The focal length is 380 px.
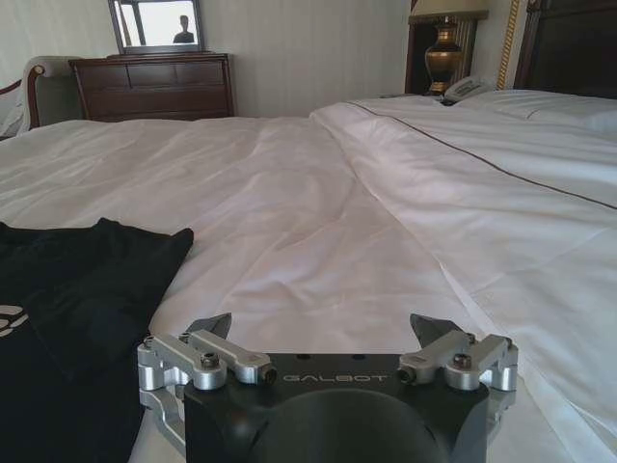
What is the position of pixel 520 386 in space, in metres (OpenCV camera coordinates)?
(0.170, 0.119, 0.295)

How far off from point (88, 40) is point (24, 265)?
11.171ft

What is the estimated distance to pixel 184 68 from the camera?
9.277 feet

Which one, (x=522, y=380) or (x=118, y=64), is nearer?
(x=522, y=380)

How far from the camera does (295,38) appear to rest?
3237 millimetres

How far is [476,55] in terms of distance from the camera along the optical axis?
2.251 metres

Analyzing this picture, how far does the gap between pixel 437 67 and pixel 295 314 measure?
2.244 meters

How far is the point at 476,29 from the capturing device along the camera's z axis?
2224 mm

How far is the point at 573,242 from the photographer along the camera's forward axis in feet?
1.202

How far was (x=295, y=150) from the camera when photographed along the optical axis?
95.5cm

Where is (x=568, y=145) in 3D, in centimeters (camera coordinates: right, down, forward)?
(40.0, -13.7, 56.5)

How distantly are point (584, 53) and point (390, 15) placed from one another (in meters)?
2.143

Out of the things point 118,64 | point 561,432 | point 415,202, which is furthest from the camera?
point 118,64

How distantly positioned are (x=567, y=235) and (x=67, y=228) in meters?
0.684

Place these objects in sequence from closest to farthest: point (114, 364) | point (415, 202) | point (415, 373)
point (415, 373), point (114, 364), point (415, 202)

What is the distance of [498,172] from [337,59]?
315.8 centimetres

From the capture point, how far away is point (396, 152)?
773 mm

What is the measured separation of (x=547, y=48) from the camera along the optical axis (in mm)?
1638

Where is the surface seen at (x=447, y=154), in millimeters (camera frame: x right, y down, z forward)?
(249, -140, 653)

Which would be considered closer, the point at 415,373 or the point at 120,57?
the point at 415,373

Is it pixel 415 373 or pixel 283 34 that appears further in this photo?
pixel 283 34

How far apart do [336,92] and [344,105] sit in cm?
227.7

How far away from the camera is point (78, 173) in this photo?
847mm
